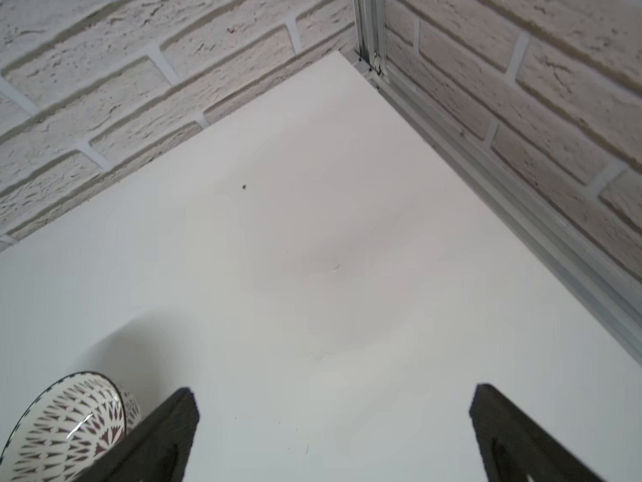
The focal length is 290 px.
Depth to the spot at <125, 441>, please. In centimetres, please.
7.5
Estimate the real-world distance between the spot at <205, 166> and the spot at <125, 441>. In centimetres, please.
39.1
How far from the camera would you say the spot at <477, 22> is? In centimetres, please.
26.7
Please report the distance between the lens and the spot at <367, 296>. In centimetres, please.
28.6
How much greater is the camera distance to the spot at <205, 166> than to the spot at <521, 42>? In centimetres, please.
18.5
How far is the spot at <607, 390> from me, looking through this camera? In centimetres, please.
20.8
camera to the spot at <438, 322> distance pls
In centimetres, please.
25.8
